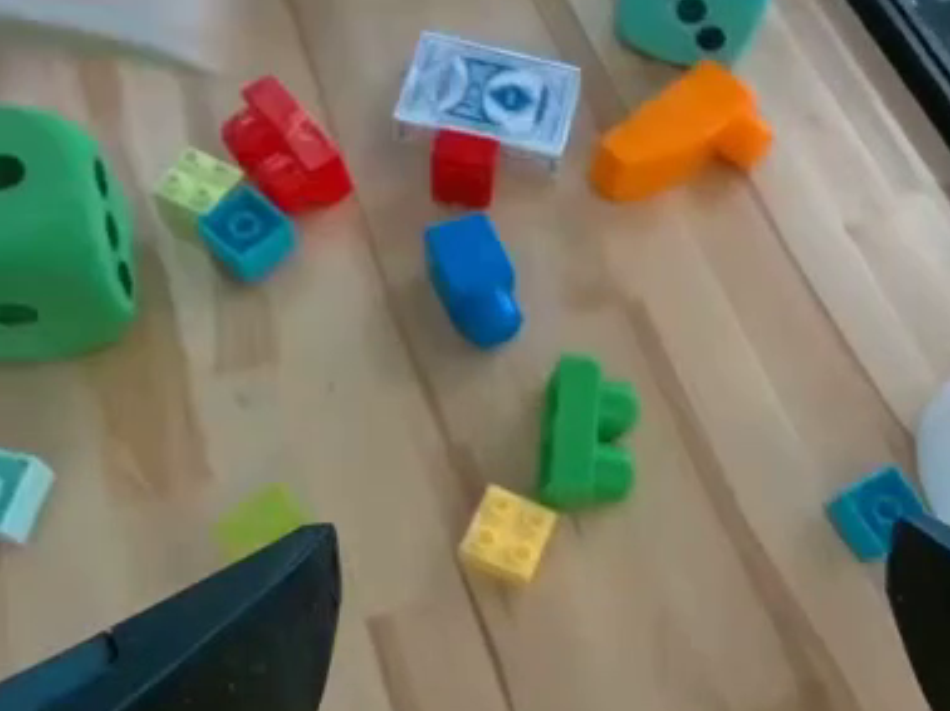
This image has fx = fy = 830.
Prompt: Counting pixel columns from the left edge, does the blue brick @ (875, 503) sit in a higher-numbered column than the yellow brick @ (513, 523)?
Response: yes

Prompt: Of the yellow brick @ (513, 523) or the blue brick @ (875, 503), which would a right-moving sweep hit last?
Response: the blue brick

